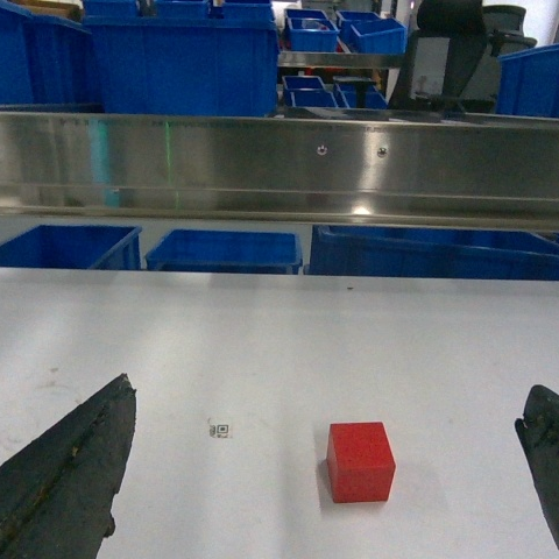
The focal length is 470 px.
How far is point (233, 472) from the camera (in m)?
0.32
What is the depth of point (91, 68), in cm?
92.2
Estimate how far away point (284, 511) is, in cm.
29.3
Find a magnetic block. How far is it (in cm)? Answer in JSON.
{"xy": [359, 461], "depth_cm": 28.3}
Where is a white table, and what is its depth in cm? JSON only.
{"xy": [462, 339], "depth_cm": 45.5}
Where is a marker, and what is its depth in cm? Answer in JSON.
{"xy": [218, 431], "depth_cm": 34.6}
